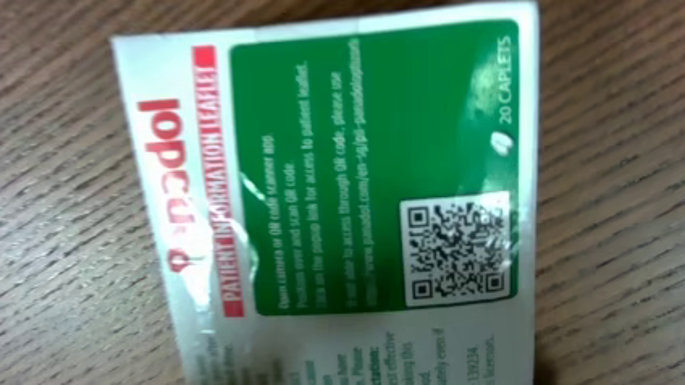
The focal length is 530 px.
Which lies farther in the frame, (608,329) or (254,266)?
(608,329)

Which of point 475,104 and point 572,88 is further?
point 572,88

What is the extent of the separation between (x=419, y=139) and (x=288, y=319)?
0.108ft

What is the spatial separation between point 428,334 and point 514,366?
0.015m

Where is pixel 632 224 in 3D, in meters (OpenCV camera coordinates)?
(0.054, 0.006, 0.094)

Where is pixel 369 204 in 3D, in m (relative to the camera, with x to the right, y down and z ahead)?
(0.004, 0.002, 0.073)

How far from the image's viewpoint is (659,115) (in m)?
0.089

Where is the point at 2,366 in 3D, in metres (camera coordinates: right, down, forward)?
(-0.073, 0.037, 0.115)

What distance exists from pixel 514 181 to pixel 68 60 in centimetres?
8.3

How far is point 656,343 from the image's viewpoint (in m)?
0.097

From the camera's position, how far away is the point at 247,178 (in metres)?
0.075

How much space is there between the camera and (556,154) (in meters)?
0.093

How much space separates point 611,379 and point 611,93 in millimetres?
56

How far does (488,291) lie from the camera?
75 millimetres

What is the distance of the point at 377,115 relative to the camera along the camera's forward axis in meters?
0.071

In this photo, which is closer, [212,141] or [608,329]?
[212,141]

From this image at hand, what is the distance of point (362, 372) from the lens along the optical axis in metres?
0.079

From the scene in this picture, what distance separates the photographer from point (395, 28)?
69 mm

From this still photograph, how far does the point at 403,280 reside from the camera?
0.075 m

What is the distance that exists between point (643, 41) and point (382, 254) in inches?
2.32

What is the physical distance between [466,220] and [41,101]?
82 mm
